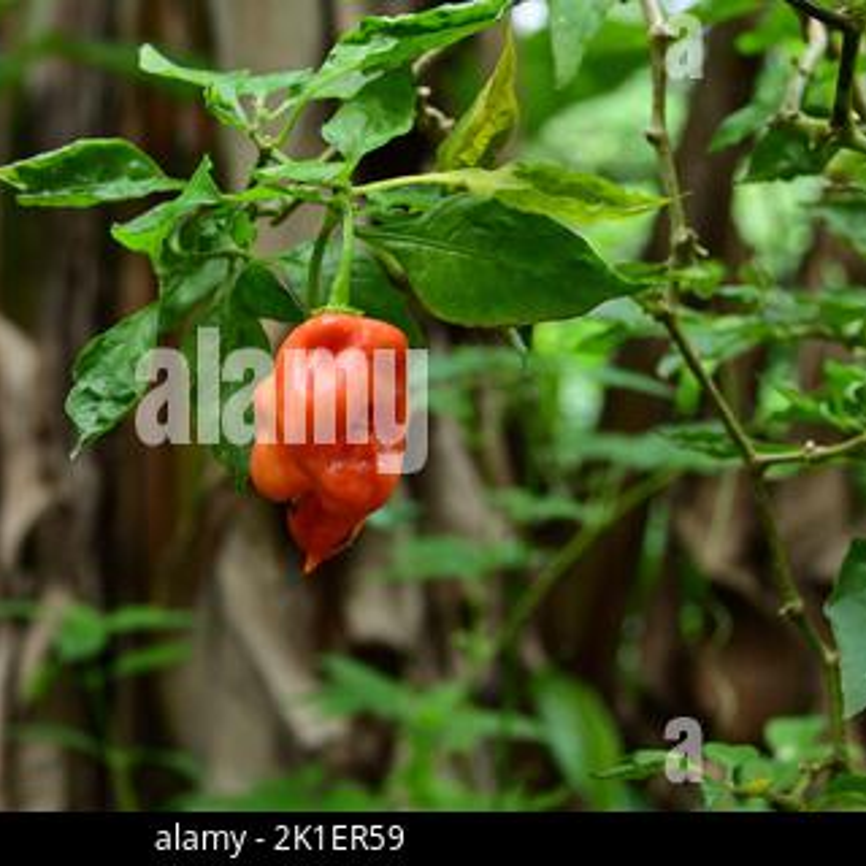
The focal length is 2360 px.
**Question:** How far back from the lens is the green foliage at (496, 263)? Use inches. Number only.
**Answer:** 18.8

**Question:** I want to know how far the ripe chili pepper at (331, 428) is from the green foliage at (496, 263). Use inches. Number only.
**Answer:** 2.0

**Question:** For this image, determine the depth of the ripe chili pepper at (331, 428). Use inches. Number only.
**Answer:** 18.2

**Question:** Calculate the distance from the pepper stem at (345, 261) to the point at (58, 190). Use inches. Number only.
**Answer:** 2.4

**Question:** Report the depth value at the green leaf at (539, 193). Use inches. Number only.
**Answer:** 18.6

**Question:** Tell me if the point at (58, 190) is beyond 28in from the camera. (yes/no)
**Answer:** No.

**Question:** Along the viewing direction, how far away is the pepper stem at (345, 261)? Use inches. Number only.
**Answer:** 18.6

